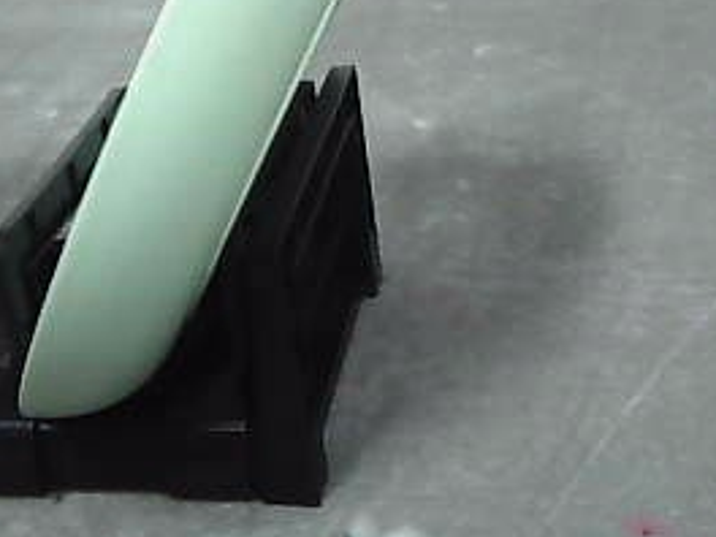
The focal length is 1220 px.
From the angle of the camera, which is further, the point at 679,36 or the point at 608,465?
the point at 679,36

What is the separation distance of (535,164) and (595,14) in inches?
6.56

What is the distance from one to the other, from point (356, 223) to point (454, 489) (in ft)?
0.335

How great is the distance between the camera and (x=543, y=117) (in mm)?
522

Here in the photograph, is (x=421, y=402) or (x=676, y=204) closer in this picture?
(x=421, y=402)

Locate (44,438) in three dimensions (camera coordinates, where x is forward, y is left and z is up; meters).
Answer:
(0.331, 0.085, -0.046)

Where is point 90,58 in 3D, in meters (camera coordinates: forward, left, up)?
(0.648, 0.139, 0.110)

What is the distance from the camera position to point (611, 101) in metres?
0.528

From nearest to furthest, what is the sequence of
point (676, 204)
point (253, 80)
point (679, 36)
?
point (253, 80) → point (676, 204) → point (679, 36)

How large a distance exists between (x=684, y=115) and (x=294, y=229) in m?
0.257

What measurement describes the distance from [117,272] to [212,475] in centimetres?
9.5

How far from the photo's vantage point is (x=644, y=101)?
0.525 metres

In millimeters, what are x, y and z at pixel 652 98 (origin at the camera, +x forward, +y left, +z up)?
(526, -126, 73)

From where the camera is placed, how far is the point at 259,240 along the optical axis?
289 millimetres

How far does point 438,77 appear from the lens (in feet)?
1.884

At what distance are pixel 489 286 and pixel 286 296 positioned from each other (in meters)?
0.130

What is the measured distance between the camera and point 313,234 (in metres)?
0.331

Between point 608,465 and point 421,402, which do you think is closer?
point 608,465

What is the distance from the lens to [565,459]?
1.074ft

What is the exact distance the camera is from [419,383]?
1.202 ft

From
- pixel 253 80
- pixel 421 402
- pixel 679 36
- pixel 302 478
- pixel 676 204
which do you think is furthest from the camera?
pixel 679 36

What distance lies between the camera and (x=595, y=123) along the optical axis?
20.11 inches
